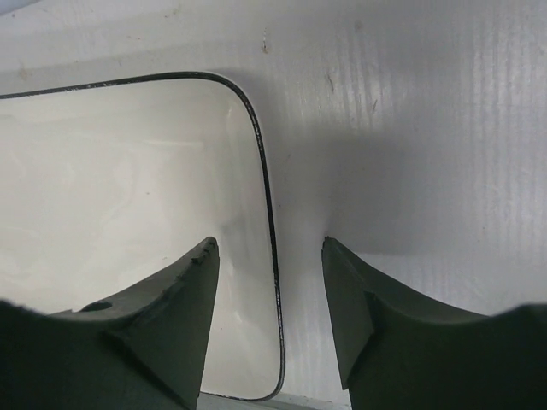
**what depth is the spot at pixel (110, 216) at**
Around 19.2 centimeters.

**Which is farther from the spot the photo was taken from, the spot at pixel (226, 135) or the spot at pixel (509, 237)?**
The spot at pixel (226, 135) lies farther out.

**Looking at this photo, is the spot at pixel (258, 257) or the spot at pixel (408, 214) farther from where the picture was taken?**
My answer is the spot at pixel (258, 257).

